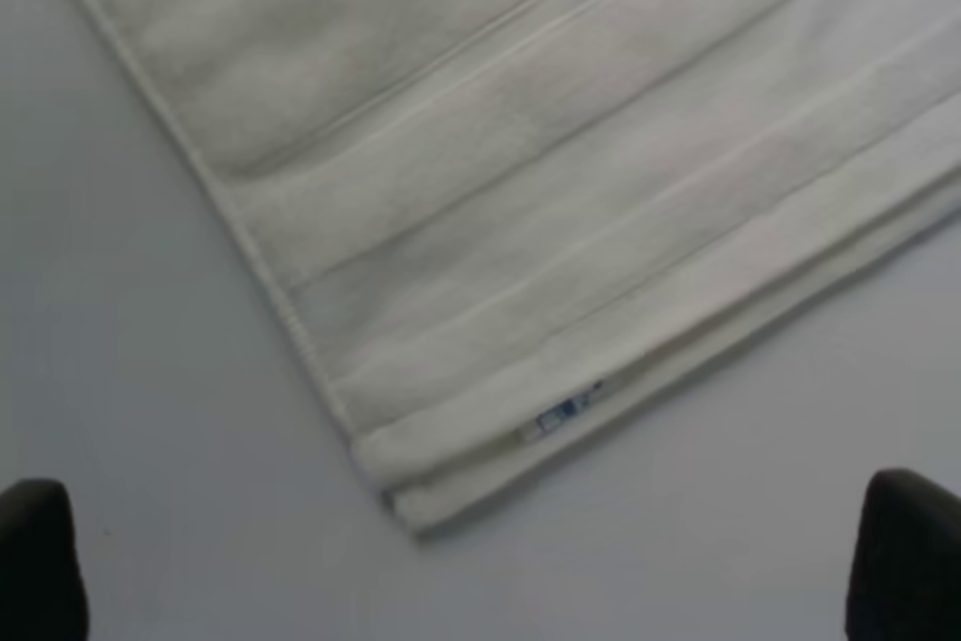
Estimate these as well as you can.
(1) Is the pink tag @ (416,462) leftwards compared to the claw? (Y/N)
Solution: No pink tag in view
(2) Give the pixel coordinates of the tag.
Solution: (562,416)
